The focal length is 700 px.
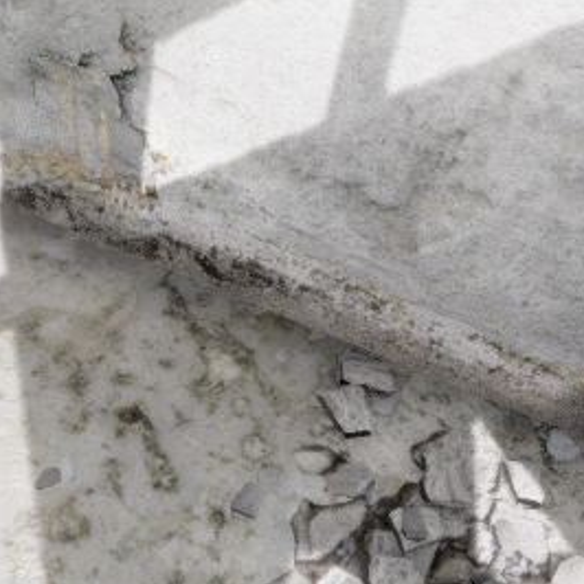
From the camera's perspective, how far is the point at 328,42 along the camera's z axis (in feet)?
10.6

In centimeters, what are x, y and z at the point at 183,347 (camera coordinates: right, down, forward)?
(-58, 27, 402)

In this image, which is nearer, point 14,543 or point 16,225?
point 14,543

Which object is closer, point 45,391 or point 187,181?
point 45,391

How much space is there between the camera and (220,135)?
148 inches

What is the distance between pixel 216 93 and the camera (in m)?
3.62

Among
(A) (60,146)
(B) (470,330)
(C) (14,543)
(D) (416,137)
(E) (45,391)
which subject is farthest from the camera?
(A) (60,146)

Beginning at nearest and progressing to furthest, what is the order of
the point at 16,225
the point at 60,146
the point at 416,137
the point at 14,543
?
the point at 14,543, the point at 416,137, the point at 60,146, the point at 16,225

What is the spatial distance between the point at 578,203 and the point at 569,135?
0.36 meters

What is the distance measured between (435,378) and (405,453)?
0.60m

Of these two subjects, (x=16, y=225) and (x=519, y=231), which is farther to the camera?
(x=16, y=225)

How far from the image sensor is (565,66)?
9.51 ft

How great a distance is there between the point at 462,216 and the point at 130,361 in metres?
1.90

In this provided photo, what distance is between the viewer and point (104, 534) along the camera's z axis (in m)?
3.18

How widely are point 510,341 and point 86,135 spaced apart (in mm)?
2681

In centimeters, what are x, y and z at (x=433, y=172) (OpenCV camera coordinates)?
(72, -62, 343)

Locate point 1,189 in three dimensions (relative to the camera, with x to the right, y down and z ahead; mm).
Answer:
(-1841, -691, 4609)

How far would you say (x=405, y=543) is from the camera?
3318mm

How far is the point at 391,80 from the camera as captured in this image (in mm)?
3227

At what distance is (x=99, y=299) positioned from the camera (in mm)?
4179

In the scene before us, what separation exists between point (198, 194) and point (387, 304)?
4.10 ft

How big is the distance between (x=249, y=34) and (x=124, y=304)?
5.68 feet

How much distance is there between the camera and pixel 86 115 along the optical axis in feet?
13.2
